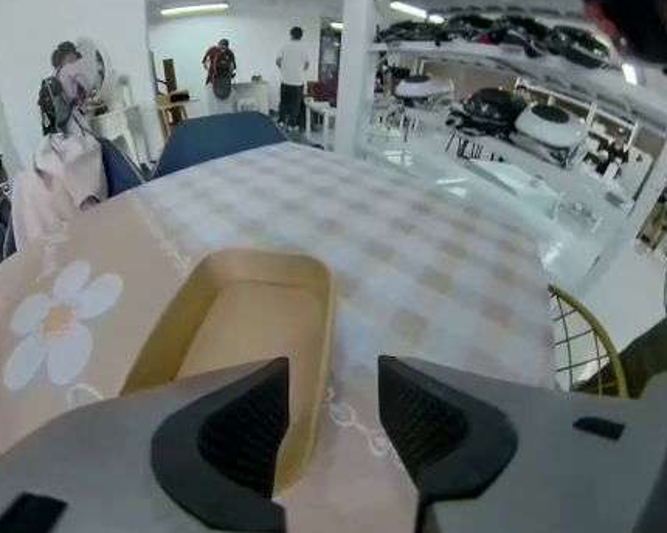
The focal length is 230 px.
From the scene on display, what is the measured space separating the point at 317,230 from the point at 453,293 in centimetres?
17.8

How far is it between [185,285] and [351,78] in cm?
216.8

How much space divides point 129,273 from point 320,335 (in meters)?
0.229

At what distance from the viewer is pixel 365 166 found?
473mm

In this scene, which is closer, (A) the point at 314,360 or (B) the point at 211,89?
(A) the point at 314,360

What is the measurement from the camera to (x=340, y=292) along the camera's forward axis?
0.226m

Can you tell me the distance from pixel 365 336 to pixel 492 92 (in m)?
1.361

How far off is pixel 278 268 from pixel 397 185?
309 millimetres

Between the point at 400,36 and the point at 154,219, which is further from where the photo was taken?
the point at 400,36

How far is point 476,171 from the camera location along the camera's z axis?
66.74 inches

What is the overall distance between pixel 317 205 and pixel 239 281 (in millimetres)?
176

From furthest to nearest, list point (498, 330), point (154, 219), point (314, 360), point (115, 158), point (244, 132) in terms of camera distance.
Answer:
point (244, 132), point (115, 158), point (154, 219), point (498, 330), point (314, 360)

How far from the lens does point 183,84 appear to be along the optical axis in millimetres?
3366

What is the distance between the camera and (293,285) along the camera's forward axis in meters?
0.218

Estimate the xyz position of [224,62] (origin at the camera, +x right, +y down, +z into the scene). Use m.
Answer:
(-1.693, -3.144, 2.647)

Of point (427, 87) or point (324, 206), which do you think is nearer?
point (324, 206)

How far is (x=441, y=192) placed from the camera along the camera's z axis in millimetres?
405

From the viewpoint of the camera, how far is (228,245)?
10.41 inches

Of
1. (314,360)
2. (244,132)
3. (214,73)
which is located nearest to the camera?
(314,360)

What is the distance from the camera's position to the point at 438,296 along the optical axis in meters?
0.228

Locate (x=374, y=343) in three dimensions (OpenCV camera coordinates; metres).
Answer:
(0.034, 0.064, 0.189)

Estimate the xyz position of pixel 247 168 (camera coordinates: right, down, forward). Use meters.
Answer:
(-0.177, -0.201, 0.437)

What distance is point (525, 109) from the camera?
0.815 m
